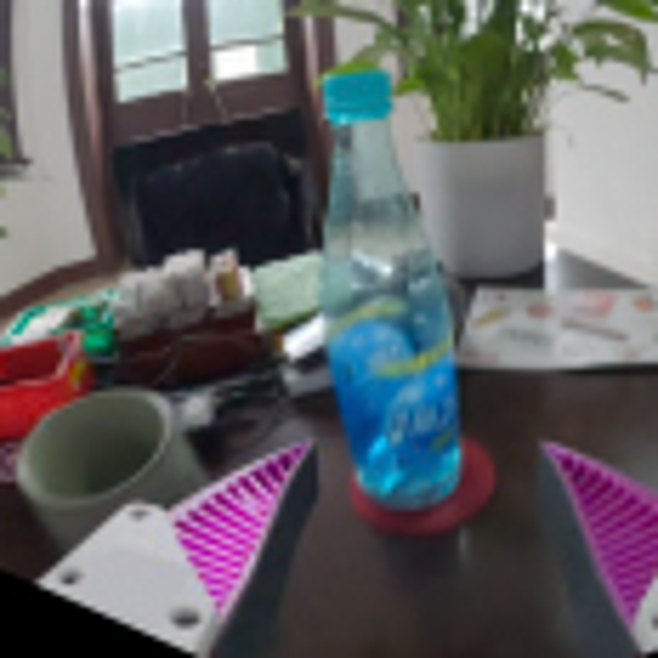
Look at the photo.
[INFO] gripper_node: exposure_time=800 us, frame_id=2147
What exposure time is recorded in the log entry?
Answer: The recorded exposure time is 800 us.
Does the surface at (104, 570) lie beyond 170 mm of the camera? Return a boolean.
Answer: False
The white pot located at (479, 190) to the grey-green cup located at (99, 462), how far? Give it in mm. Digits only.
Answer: 429
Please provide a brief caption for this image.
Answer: Blue-capped bottle on a cluttered dark table
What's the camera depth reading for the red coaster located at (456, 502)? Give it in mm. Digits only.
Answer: 264
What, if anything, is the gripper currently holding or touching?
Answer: The gripper does not appear to be holding anything, as its fingers are open.
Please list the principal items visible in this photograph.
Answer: The view includes a bottle with a blue label, a red coaster, a grey-green cup, a potted plant, a printed sheet, a dark chair, assorted items on a dark table, and two gripper fingers with magenta ribs.
